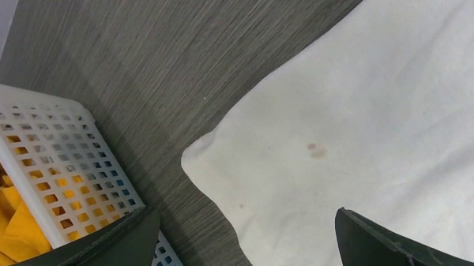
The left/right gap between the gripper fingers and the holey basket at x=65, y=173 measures 14 centimeters to the left.
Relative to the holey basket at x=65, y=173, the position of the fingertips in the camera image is lower.
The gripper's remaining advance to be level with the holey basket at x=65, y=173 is 7 centimeters.
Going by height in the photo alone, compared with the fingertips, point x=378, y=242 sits lower.
